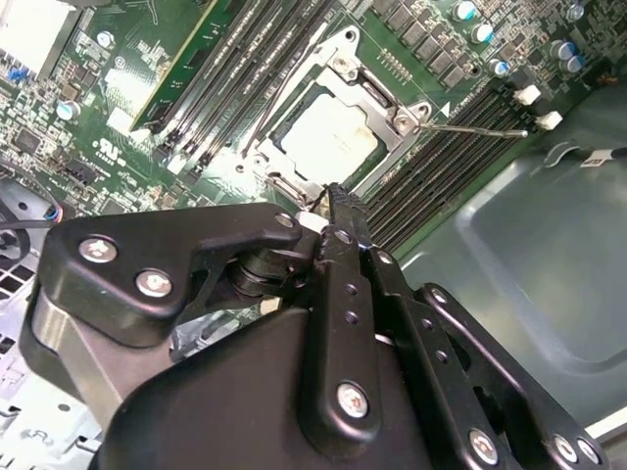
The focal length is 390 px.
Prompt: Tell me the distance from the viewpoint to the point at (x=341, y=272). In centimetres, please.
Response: 9.8 centimetres

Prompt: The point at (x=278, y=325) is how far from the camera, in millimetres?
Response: 80 millimetres

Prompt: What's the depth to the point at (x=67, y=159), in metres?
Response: 0.225 metres

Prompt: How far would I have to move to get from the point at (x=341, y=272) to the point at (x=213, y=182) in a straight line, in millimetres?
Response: 157 millimetres

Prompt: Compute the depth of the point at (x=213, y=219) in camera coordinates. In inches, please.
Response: 3.8 inches

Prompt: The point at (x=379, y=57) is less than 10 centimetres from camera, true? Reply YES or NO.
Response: NO

